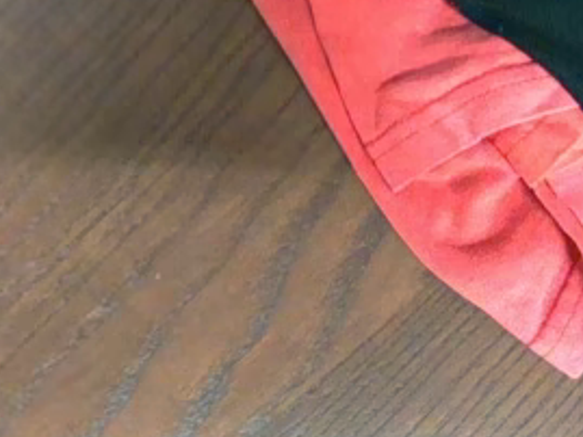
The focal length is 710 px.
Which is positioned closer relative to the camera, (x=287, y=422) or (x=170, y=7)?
(x=287, y=422)

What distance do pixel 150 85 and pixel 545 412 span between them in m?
0.17

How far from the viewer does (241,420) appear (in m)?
0.23

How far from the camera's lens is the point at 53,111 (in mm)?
244

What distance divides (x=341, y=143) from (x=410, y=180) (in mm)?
28

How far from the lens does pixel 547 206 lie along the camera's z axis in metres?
0.22

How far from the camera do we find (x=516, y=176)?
8.65 inches

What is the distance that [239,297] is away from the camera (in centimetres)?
23.3

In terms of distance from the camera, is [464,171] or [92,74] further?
[92,74]

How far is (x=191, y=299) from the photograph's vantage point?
0.765 ft

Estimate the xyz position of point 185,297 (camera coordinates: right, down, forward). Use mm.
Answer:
(-35, 26, 233)

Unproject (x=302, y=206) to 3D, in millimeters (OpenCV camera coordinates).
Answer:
(3, -4, 236)

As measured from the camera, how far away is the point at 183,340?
232 millimetres

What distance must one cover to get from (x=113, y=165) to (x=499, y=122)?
0.13 metres

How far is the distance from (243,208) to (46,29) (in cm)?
9.7

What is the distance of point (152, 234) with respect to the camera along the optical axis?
0.24 metres

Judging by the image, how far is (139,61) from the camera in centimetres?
24.5

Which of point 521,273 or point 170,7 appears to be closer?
point 521,273

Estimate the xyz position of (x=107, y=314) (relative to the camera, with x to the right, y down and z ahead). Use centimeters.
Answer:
(-6.2, 3.2, 23.4)

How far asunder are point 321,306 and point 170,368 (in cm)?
5.4
